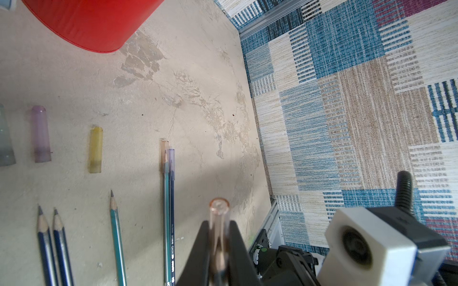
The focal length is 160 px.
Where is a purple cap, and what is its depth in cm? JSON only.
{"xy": [41, 134], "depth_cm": 14.4}
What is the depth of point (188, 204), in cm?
27.7
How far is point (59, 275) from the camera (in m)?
0.139
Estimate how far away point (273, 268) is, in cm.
17.3
